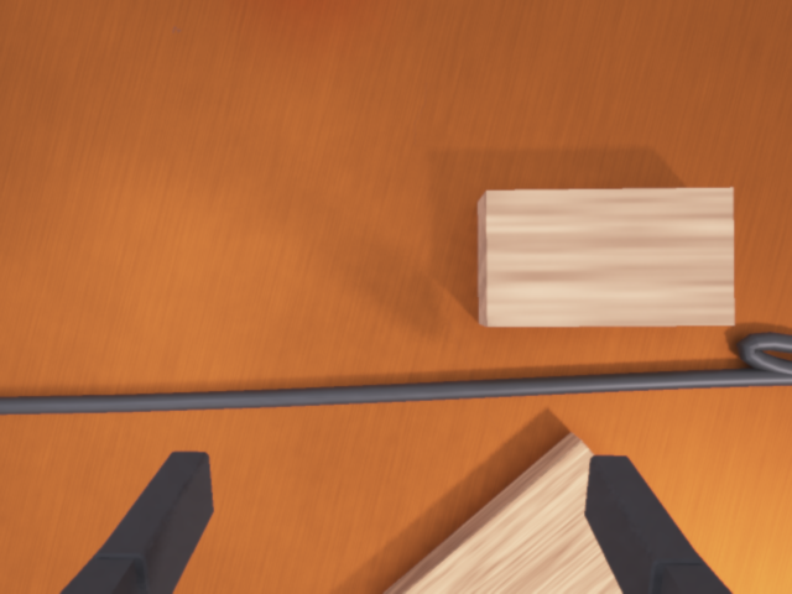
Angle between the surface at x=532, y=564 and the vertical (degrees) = 90
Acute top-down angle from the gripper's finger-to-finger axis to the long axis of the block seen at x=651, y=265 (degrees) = 1
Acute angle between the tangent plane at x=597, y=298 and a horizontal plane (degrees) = 0
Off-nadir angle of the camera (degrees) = 1
